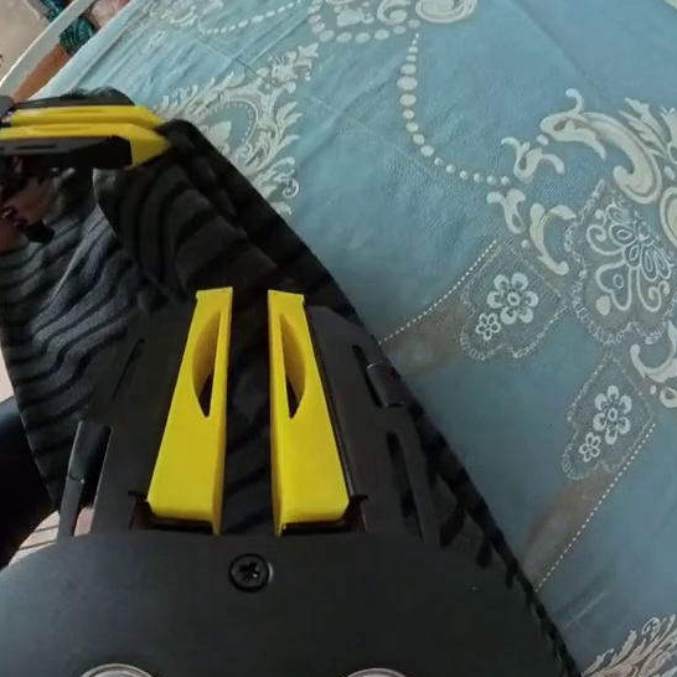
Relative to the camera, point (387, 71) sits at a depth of 13 in.
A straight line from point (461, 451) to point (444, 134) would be 11 in long.
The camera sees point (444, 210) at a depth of 12 in.
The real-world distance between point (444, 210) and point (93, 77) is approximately 29 in.
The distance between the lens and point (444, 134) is 12 in.
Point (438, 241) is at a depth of 12 in.
